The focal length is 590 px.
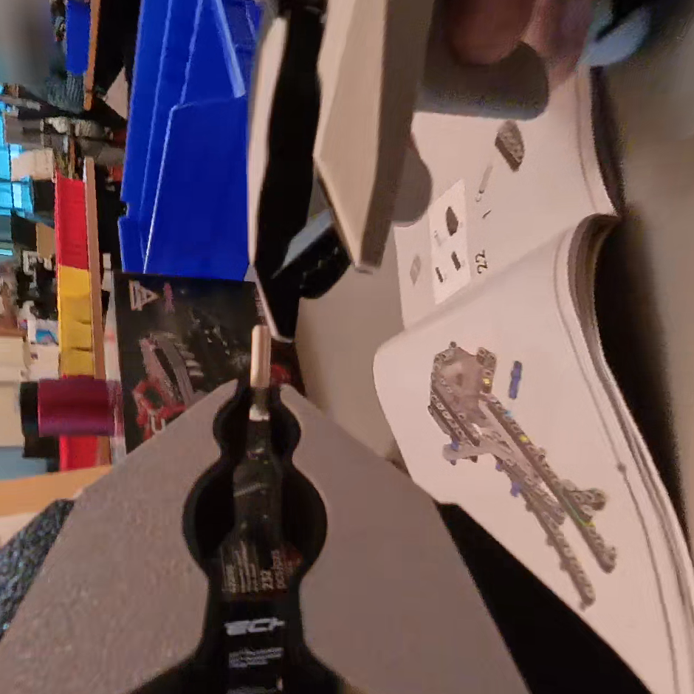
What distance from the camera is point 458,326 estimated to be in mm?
264

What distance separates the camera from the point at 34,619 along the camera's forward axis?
0.07 meters

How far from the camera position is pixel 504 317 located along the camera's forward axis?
23.9cm

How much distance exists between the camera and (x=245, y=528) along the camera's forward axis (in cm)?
37.3

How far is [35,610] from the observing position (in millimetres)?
66

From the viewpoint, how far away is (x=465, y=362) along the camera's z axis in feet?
0.85

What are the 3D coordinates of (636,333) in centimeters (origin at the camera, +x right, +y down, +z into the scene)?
(9.4, 0.0, 22.3)

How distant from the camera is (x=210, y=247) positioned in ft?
1.85

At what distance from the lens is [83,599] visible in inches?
2.73

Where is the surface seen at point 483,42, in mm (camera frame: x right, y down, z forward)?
(27, -64, 152)

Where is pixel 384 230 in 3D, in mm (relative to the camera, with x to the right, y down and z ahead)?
(6, -22, 133)

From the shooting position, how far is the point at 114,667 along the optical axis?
0.199 feet
